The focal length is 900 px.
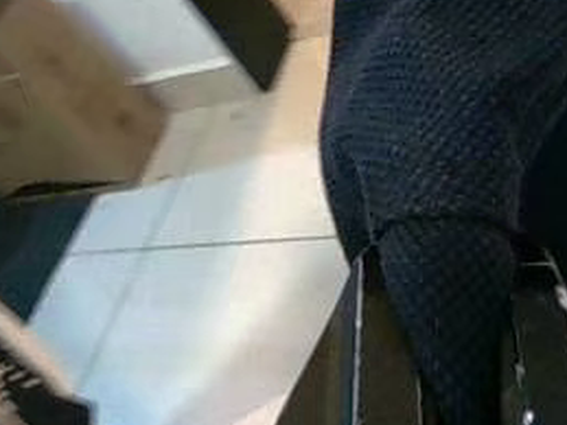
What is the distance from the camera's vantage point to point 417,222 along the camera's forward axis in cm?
7.9

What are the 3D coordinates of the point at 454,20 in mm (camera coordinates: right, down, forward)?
(18, -20, 89)

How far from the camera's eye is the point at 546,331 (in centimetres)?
7.6

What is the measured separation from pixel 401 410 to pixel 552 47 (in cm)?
4.3

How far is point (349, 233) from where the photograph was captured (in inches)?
3.60

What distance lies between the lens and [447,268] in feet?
0.255

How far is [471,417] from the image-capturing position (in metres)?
0.076

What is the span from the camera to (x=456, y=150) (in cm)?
8.1

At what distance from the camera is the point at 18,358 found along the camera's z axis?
73.7 centimetres

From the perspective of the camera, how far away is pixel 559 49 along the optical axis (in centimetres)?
9.1

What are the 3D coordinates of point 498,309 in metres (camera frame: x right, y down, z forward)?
(0.019, 0.009, 0.078)

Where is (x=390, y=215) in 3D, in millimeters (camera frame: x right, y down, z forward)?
(10, 0, 81)

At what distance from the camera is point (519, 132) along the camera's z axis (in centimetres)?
8.5
